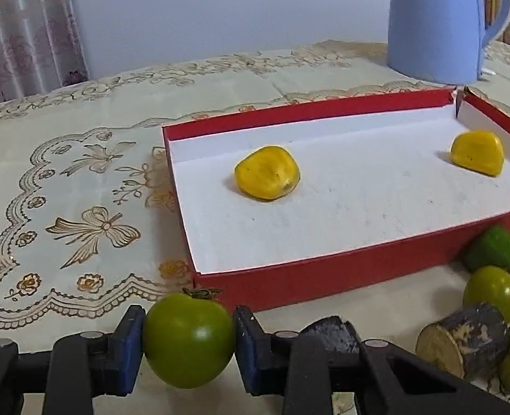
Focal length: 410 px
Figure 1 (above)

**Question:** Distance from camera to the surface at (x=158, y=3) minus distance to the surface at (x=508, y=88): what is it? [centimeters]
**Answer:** Something like 62.0 cm.

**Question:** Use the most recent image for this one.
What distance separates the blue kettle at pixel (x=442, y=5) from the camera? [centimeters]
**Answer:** It's roughly 48.4 cm from the lens.

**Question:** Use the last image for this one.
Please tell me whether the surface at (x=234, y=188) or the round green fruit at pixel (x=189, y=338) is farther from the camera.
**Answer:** That's the surface at (x=234, y=188).

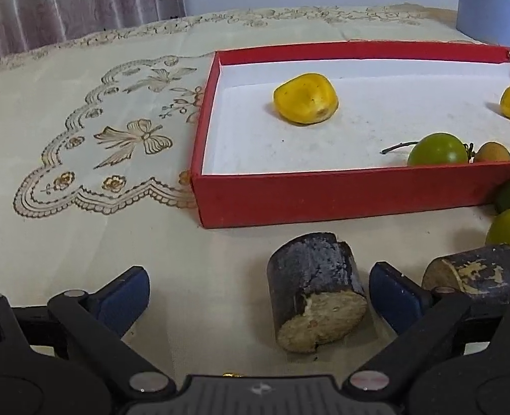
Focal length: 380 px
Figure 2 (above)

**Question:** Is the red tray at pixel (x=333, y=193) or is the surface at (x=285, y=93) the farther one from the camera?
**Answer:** The surface at (x=285, y=93) sits farther back.

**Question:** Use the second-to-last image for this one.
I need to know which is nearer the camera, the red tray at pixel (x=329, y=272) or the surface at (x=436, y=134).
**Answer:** The red tray at pixel (x=329, y=272) is closer to the camera.

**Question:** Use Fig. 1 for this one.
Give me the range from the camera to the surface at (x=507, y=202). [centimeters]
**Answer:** The camera is 29.0 cm from the surface at (x=507, y=202).

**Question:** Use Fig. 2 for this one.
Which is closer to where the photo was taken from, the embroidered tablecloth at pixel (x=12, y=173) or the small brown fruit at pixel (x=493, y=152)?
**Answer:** It looks like the small brown fruit is nearer.

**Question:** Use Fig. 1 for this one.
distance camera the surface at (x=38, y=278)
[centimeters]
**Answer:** It's 24.1 cm away.

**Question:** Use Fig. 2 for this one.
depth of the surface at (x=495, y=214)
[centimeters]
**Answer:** 18.2 cm from the camera.

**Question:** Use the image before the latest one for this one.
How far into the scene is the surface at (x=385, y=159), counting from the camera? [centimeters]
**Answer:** The depth is 34.4 cm.

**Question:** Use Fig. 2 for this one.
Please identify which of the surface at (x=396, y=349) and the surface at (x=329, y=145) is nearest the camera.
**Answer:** That would be the surface at (x=396, y=349).

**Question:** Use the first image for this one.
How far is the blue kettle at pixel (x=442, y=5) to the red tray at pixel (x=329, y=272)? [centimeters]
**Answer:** 47.5 cm

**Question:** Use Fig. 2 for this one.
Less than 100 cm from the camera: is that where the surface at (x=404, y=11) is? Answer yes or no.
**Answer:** Yes.

